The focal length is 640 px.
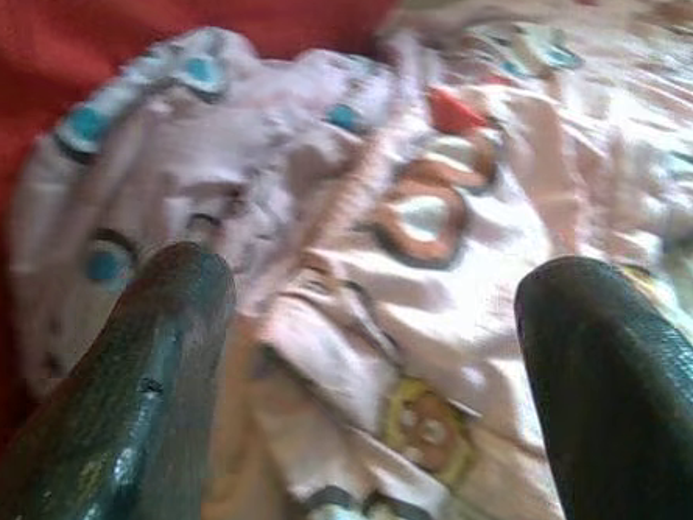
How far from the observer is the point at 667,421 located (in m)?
0.062

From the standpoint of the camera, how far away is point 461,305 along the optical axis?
1.285 feet

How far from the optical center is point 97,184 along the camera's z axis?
0.430 m

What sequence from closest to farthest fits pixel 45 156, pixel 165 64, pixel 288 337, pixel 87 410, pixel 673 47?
pixel 87 410 → pixel 288 337 → pixel 45 156 → pixel 165 64 → pixel 673 47

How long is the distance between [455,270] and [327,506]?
0.164m

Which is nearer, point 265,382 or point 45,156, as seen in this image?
point 265,382

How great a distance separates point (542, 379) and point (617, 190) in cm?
46.9

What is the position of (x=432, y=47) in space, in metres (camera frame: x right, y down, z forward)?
(0.111, -0.279, 0.814)

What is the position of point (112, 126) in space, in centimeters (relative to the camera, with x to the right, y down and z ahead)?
(-16.7, -9.5, 43.9)

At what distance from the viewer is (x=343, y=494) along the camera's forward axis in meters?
0.347

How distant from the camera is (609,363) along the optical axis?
0.072m

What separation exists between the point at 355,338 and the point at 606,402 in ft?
0.942

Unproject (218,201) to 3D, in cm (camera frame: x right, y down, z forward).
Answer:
(-9.2, -4.2, 44.5)

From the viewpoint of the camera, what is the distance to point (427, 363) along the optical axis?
372mm

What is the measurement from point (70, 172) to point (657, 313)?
424mm

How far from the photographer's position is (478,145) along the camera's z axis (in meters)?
0.485

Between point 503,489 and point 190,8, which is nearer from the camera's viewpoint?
point 503,489

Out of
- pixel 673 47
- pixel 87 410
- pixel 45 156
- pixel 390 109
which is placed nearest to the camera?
pixel 87 410

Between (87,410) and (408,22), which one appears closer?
(87,410)

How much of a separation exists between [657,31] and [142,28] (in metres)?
0.767

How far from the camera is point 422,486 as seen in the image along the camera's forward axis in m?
0.362

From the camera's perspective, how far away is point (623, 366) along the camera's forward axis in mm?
69

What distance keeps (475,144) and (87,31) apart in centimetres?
28.8
